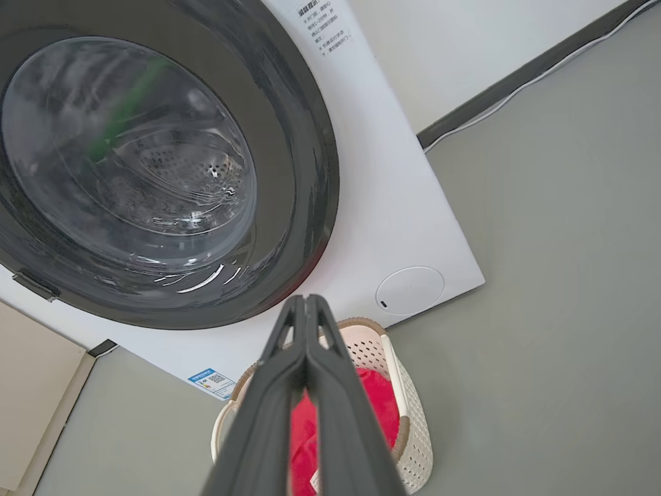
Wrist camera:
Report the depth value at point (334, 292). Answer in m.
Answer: 0.581
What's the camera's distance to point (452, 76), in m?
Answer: 1.015
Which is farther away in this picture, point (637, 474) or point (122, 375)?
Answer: point (122, 375)
